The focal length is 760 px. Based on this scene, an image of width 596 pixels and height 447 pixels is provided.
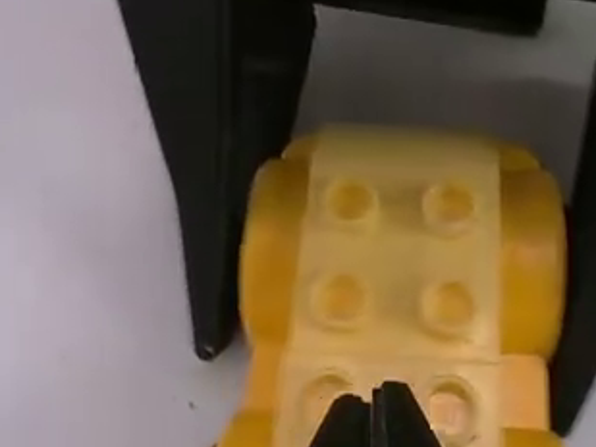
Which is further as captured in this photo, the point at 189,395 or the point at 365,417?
the point at 189,395

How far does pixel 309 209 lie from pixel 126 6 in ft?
0.14

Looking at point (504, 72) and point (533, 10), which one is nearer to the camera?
point (533, 10)

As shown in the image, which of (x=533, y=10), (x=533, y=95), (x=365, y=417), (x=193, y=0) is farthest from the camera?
(x=533, y=95)

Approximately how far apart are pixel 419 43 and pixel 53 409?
0.12 metres

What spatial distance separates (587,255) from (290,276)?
49 mm

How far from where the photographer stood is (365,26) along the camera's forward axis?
0.19m

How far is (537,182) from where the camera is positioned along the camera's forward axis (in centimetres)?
13.0

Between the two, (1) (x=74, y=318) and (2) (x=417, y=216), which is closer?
(2) (x=417, y=216)

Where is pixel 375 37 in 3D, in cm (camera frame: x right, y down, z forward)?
(1.9, -4.7, 18.5)

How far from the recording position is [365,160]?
0.13 meters

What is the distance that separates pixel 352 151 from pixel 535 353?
0.05m

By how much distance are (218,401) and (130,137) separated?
0.07 m

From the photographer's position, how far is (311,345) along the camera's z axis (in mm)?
116

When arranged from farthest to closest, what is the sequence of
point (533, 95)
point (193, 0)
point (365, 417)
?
point (533, 95), point (193, 0), point (365, 417)

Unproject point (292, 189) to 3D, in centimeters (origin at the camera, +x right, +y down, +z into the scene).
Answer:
(-0.1, -0.6, 13.2)

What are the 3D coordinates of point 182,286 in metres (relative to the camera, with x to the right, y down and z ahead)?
(-0.024, 0.013, 0.165)

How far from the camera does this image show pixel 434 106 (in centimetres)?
17.5

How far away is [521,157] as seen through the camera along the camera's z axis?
0.13 metres

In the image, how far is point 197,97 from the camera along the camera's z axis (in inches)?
4.88

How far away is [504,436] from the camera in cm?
11.7

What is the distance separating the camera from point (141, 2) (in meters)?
0.12

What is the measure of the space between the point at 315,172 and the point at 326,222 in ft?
0.03
